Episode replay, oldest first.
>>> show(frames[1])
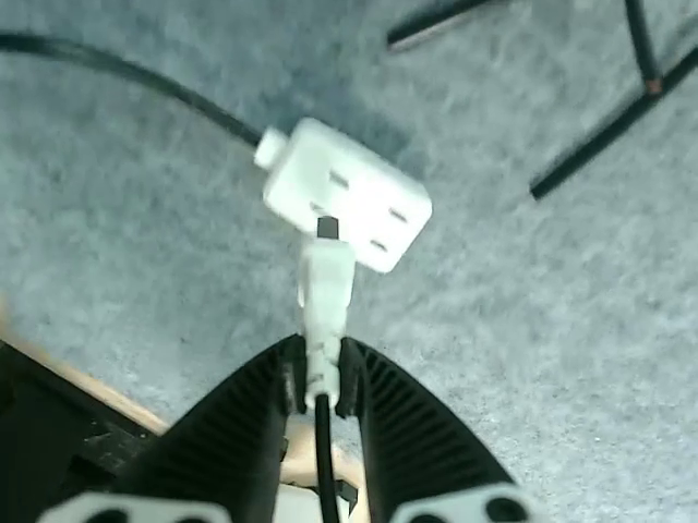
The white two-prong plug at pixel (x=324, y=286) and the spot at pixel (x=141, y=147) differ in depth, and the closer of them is the white two-prong plug at pixel (x=324, y=286).
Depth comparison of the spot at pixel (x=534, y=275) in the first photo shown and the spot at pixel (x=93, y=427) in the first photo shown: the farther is the spot at pixel (x=93, y=427) in the first photo shown.
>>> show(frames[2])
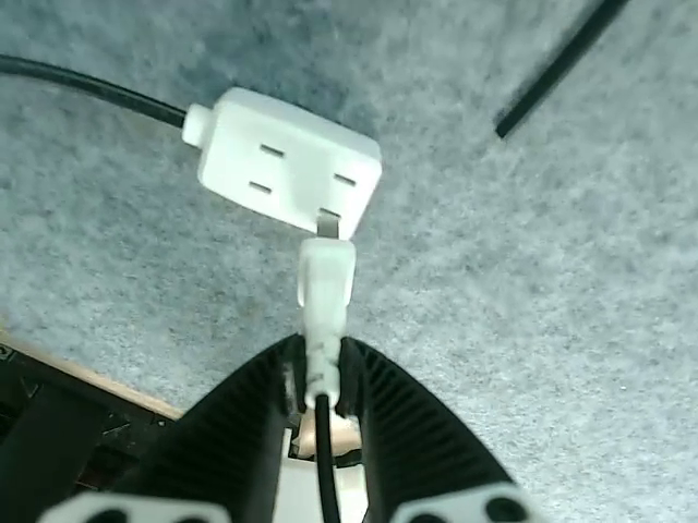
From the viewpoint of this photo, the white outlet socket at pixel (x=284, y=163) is 13.7 centimeters away.
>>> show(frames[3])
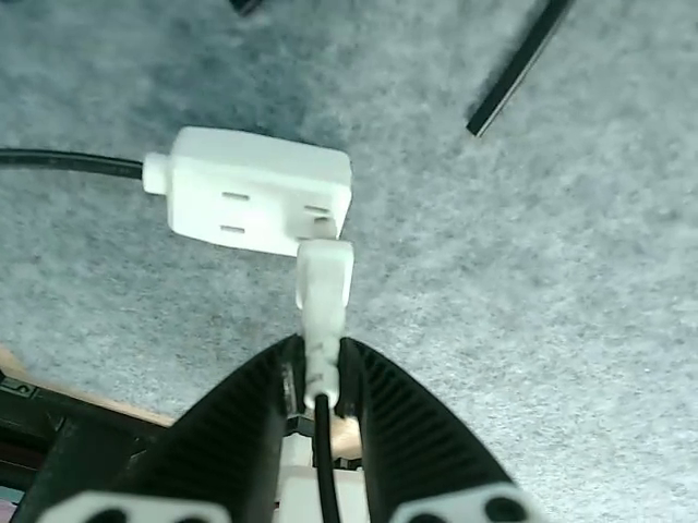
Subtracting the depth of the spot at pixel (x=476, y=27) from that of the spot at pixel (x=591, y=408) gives 10.3 centimeters.
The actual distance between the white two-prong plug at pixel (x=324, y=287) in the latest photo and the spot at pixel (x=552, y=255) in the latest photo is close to 8.6 centimeters.
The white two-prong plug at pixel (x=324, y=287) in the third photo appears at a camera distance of 12.2 centimeters.
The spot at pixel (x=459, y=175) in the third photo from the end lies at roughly 16.6 centimeters from the camera.
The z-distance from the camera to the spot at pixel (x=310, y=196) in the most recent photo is 13.1 centimeters.
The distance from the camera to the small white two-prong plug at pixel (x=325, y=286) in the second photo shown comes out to 12.3 centimeters.
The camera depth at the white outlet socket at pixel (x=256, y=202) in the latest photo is 13.2 centimeters.
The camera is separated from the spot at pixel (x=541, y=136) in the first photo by 15.7 centimeters.
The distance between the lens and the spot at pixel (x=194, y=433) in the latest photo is 8.9 centimeters.
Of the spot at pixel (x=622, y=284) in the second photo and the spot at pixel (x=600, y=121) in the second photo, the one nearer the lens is the spot at pixel (x=600, y=121) in the second photo.
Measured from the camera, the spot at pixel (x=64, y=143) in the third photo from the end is 16.5 centimeters away.
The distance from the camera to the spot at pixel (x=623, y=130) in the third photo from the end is 15.4 centimeters.
